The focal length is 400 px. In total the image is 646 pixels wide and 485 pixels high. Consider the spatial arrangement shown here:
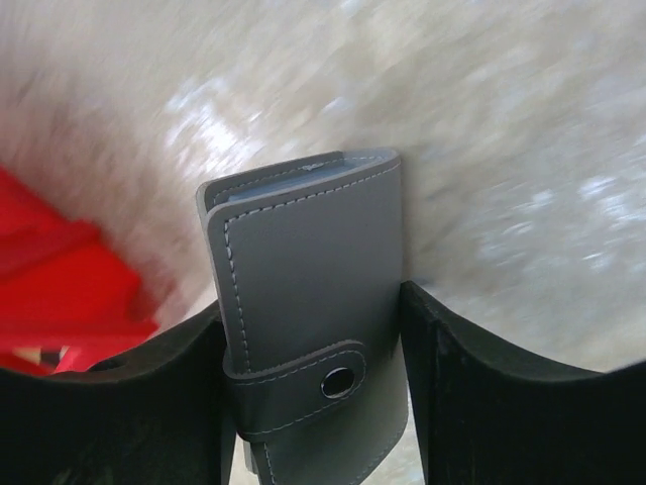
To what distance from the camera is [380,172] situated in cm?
11.6

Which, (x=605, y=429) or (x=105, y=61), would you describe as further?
(x=105, y=61)

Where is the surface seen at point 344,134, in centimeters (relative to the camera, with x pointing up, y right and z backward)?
(4.0, 0.5, -14.1)

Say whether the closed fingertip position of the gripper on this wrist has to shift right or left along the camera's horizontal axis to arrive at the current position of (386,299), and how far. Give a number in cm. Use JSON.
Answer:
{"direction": "right", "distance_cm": 2.0}

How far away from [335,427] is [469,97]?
0.372 ft

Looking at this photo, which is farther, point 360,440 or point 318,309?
point 360,440

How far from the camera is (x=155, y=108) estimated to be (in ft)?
0.510

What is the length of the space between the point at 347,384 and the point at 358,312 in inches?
0.85

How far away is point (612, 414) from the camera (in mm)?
41

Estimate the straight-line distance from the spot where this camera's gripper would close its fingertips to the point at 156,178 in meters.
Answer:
0.087

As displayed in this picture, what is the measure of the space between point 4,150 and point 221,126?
114 mm

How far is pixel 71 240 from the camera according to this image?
0.544 feet

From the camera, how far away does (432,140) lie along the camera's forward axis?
0.440 ft

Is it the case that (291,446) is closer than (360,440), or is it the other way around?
(291,446)

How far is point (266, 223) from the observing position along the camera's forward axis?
0.308 ft

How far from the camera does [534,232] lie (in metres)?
0.136

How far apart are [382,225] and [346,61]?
0.058 m

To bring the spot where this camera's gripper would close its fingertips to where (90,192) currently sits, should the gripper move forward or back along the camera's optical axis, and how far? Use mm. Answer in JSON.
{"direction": "forward", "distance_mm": 29}

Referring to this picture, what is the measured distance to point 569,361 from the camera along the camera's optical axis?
0.150 m

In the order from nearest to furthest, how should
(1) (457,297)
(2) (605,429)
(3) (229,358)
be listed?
(2) (605,429)
(3) (229,358)
(1) (457,297)

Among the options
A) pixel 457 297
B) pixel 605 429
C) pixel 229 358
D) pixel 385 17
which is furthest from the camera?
pixel 457 297

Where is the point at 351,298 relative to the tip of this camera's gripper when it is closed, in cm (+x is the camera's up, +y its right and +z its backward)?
(0.1, 0.8, 3.2)

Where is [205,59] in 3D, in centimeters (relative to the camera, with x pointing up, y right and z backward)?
(6.9, -4.5, -14.3)

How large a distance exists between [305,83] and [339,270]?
69 millimetres

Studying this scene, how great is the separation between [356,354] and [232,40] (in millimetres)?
115

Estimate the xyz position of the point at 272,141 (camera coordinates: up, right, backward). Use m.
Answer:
(0.040, -0.022, -0.148)

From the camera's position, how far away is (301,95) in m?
0.139
